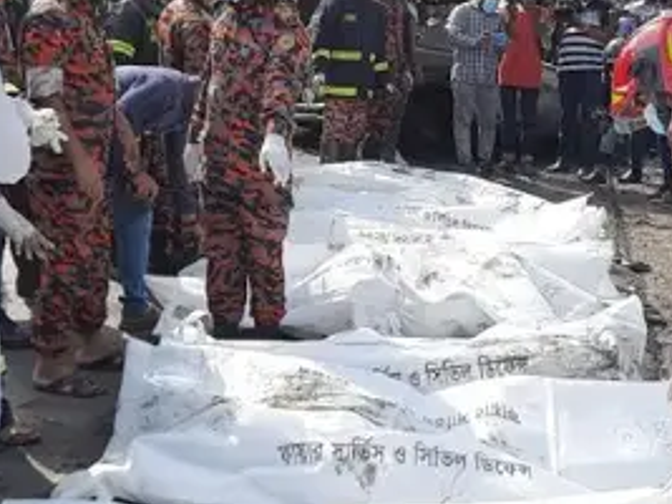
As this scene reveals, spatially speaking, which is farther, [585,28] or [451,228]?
[585,28]

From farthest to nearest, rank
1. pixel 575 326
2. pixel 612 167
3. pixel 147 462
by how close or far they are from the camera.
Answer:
pixel 612 167
pixel 575 326
pixel 147 462

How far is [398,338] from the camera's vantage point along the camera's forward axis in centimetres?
491

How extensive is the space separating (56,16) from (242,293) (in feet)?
4.76

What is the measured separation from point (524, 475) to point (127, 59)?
3358 millimetres

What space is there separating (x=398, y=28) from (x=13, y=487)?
585cm

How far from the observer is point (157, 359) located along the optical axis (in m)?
4.29

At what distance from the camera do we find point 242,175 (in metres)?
5.15

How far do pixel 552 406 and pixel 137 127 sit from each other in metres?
2.37

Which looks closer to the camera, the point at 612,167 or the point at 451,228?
the point at 451,228

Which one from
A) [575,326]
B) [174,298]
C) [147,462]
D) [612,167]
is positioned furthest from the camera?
[612,167]

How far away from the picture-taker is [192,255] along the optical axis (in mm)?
6564

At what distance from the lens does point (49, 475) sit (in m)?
4.12

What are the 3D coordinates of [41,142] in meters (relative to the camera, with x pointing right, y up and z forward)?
(-0.88, 0.33, 3.79)

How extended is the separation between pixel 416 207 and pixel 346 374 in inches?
124

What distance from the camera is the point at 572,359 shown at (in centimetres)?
455

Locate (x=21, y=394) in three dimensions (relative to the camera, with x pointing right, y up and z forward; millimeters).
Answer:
(-1186, -534, 4836)

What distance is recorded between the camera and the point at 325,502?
11.5ft

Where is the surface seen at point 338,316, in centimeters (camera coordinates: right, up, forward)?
(1, -27, 545)

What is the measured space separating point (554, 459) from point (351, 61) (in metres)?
5.19

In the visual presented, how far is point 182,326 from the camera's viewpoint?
5.10 m

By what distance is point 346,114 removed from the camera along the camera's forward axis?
879 centimetres
